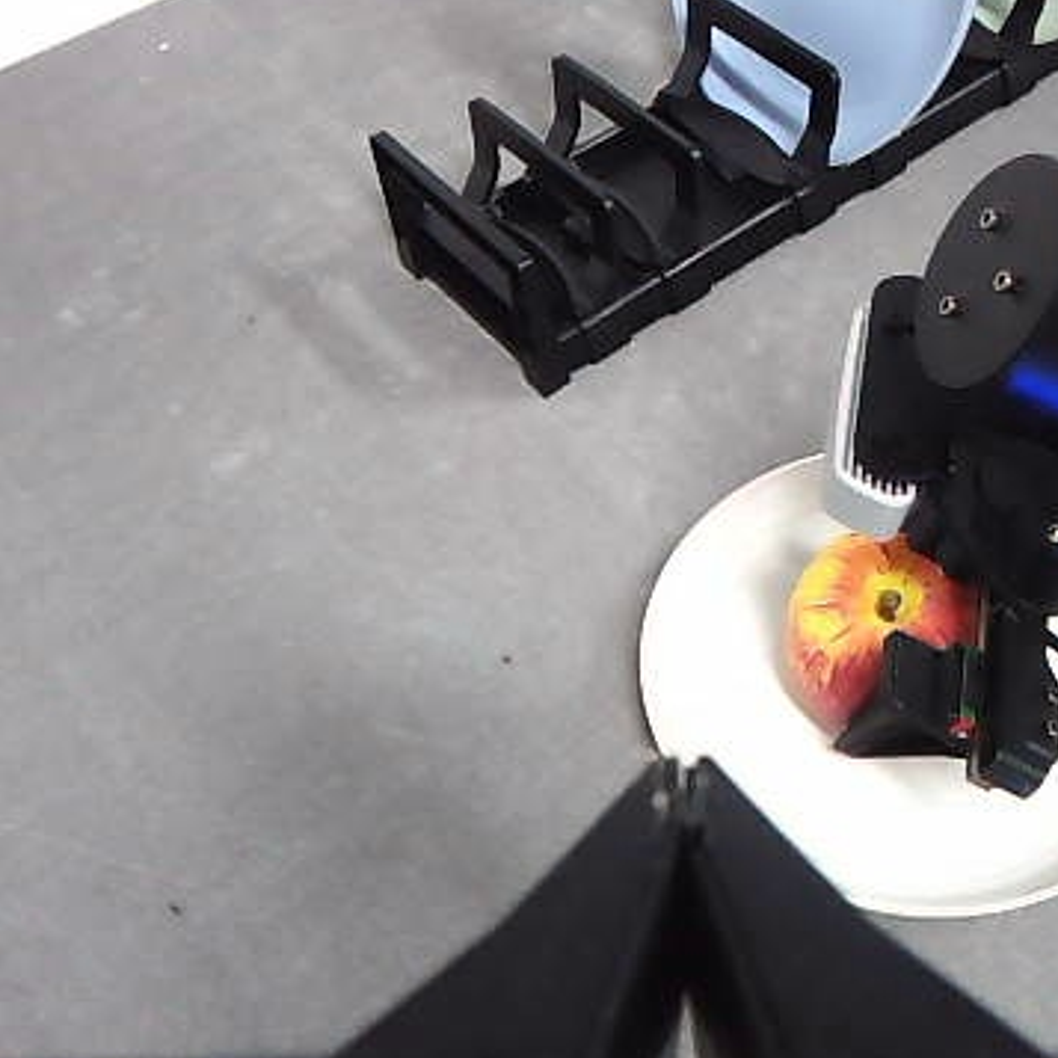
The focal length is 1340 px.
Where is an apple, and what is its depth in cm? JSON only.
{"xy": [869, 588], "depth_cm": 47.5}
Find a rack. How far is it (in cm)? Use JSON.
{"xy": [617, 229], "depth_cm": 59.4}
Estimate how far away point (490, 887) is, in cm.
47.3
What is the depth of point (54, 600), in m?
0.555
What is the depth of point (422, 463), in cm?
59.1
